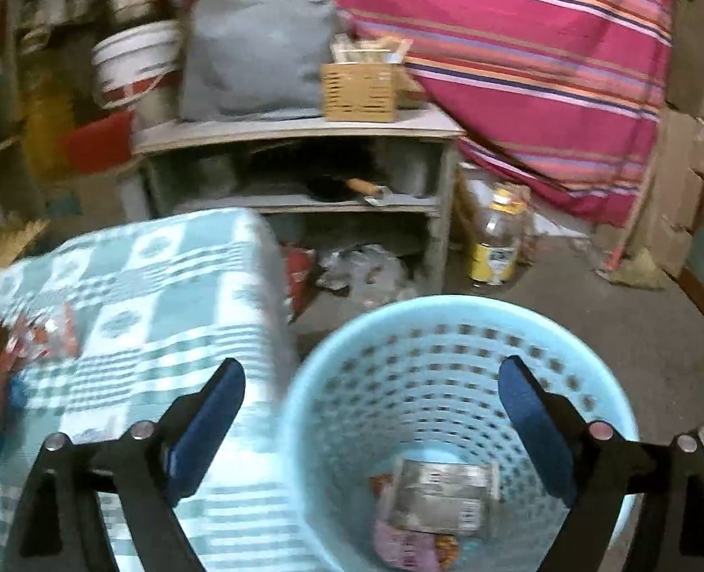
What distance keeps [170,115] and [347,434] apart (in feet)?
3.399

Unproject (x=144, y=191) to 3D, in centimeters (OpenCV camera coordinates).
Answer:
(-54.5, -23.4, 76.1)

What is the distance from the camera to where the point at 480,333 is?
0.995ft

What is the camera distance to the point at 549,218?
1252 mm

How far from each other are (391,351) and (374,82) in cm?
58.1

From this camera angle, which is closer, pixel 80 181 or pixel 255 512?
pixel 255 512

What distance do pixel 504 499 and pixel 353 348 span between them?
26.4 centimetres

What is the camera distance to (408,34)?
0.793m

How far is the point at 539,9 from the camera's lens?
2.276 ft

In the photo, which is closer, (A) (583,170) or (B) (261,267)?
(B) (261,267)

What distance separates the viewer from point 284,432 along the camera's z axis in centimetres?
19.7

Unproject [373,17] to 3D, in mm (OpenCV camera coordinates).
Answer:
(51, -763, 770)

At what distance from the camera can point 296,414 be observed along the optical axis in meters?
0.209

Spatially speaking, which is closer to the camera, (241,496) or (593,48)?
(241,496)

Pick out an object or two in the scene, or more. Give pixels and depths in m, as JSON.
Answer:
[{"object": "light-blue basket", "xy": [425, 337], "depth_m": 0.309}, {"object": "silver packet", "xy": [439, 495], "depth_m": 0.332}, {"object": "striped cloth", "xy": [510, 16], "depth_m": 0.726}, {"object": "oil bottle", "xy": [498, 241], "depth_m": 0.996}, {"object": "wooden box", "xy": [361, 89], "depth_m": 0.644}]

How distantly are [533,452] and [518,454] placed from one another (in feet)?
0.984

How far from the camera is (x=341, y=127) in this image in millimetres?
660

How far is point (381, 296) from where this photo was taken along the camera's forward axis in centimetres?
101.7
